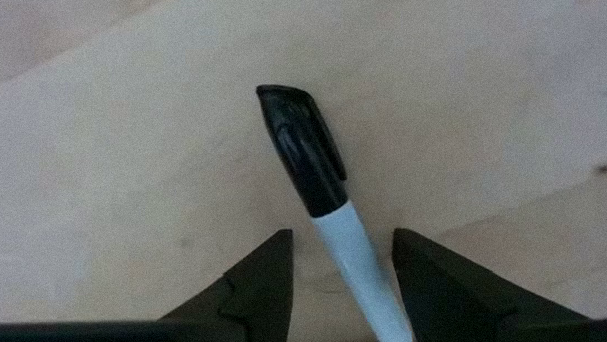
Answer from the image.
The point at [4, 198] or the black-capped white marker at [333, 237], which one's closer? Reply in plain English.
That would be the black-capped white marker at [333, 237].
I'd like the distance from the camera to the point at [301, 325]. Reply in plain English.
Around 119 mm.
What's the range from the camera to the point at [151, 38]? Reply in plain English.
Approximately 106 mm.
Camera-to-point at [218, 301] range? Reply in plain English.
Estimated at 64 mm.
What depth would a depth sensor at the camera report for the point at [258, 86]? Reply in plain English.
I'd say 106 mm.
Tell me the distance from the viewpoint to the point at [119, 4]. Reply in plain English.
105 mm from the camera.
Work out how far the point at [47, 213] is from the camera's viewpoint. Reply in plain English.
122 mm or so.
